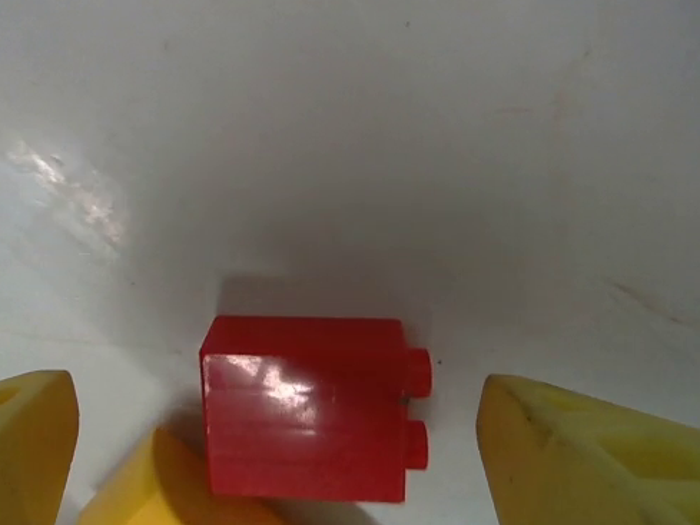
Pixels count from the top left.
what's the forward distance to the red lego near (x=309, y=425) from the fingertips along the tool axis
The axial distance from the jaws to the red lego near (x=309, y=425) is 5mm.
